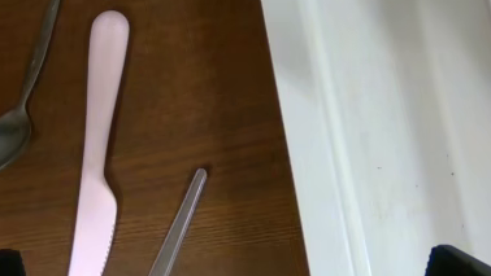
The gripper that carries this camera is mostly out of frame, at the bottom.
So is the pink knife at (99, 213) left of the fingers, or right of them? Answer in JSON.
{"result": "left"}
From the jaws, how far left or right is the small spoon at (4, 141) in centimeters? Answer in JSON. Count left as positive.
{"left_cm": 13.5}
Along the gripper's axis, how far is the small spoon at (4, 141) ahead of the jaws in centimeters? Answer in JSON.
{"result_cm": 15.0}
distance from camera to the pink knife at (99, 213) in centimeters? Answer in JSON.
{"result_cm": 23.6}
